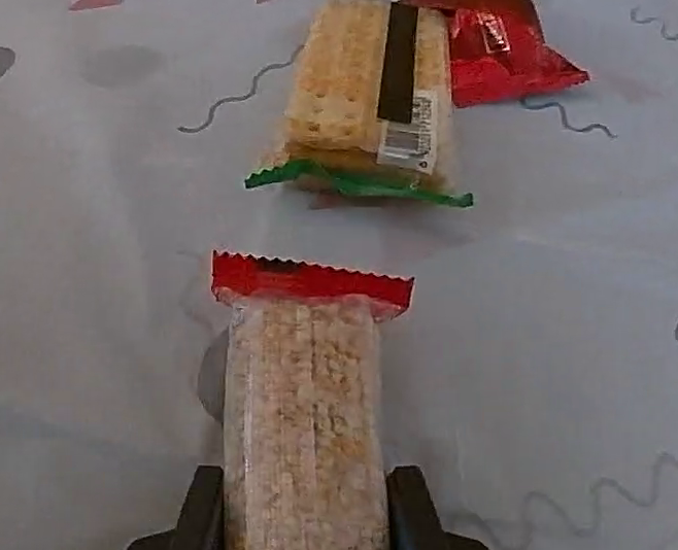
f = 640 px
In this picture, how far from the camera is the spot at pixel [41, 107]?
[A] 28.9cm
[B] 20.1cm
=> [B] 20.1cm
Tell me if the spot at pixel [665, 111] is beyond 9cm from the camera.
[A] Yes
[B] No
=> [A] Yes
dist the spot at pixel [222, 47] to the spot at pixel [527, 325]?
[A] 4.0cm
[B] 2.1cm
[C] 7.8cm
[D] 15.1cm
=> [D] 15.1cm
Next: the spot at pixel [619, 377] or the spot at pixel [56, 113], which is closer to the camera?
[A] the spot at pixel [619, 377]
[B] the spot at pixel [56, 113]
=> [A] the spot at pixel [619, 377]
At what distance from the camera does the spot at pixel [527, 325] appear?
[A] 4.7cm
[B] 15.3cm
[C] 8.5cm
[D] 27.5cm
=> [B] 15.3cm
